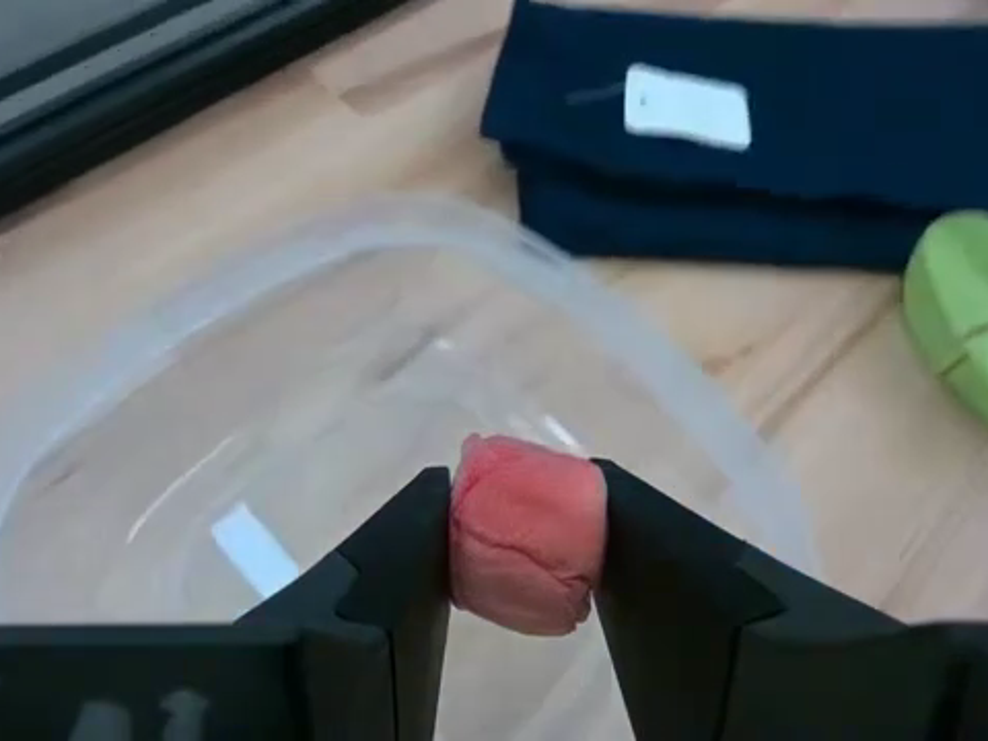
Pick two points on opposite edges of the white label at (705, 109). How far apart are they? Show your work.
True span: about 5.1 cm
Opposite edges: (624, 97), (750, 117)
Span in the image = sqrt((750 - 624)^2 + (117 - 97)^2) = 128 px
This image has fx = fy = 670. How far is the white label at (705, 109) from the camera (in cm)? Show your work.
Depth = focal length * true span / span in the image = 670 * 5.1 / 128 = 26.7 cm
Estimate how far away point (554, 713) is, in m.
0.17
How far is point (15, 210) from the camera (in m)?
0.25
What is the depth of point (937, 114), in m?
0.27
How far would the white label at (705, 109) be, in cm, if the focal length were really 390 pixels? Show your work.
Depth = focal length * true span / span in the image = 390 * 5.1 / 128 = 15.5 cm
